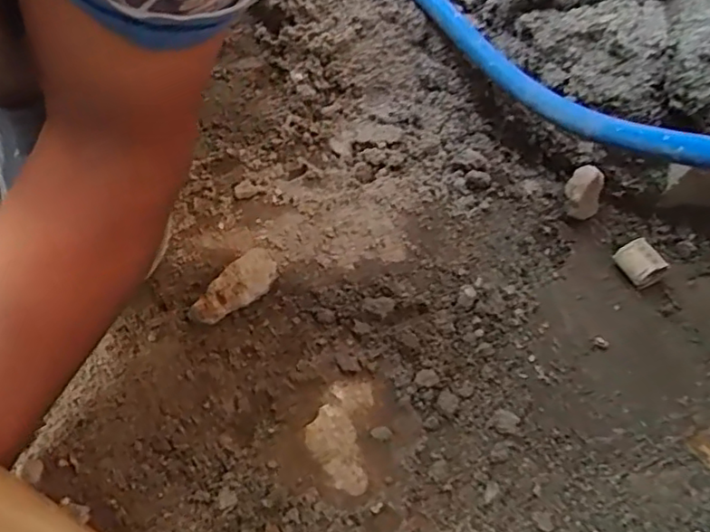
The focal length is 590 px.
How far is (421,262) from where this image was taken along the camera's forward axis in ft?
1.484

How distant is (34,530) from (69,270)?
12.8cm

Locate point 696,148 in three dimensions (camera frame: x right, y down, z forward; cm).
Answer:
(18.4, -6.3, 33.1)

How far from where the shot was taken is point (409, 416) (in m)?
0.404

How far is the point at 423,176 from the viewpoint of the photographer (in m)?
0.497

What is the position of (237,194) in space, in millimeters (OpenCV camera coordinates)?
(-95, -58, 472)

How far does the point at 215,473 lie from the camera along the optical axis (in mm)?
372

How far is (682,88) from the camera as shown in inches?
16.05

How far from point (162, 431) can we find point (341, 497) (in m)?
0.125

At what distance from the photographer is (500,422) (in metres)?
0.408

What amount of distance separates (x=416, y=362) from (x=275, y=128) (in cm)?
23.4

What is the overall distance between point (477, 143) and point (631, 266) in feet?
0.514

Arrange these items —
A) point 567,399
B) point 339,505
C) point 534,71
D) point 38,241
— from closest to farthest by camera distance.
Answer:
1. point 38,241
2. point 339,505
3. point 567,399
4. point 534,71

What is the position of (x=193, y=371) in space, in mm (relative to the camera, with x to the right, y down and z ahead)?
(-113, 74, 404)

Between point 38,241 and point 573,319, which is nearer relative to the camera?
point 38,241

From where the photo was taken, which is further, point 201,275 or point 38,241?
point 201,275

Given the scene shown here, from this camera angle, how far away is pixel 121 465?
0.369 m

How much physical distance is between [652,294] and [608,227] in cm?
6.2

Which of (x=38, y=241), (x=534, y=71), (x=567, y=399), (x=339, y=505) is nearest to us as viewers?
(x=38, y=241)

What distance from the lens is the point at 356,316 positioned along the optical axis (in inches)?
16.97

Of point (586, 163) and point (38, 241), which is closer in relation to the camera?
point (38, 241)

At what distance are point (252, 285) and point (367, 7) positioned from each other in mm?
275

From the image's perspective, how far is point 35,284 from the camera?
30.1 cm
